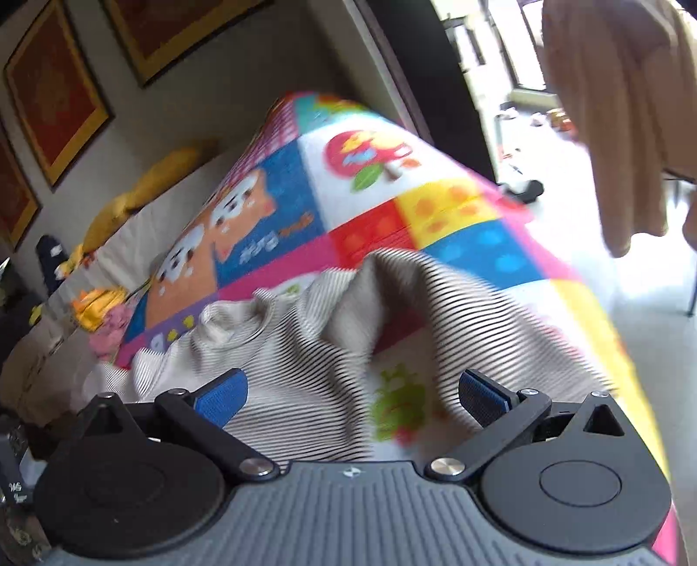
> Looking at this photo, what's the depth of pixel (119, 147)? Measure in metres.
1.163
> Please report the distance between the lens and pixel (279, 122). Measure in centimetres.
56.2
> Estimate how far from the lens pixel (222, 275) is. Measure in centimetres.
46.4
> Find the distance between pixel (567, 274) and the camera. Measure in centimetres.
24.3
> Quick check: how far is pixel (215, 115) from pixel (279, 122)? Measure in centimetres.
81.0
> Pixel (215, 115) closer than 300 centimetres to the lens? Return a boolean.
true
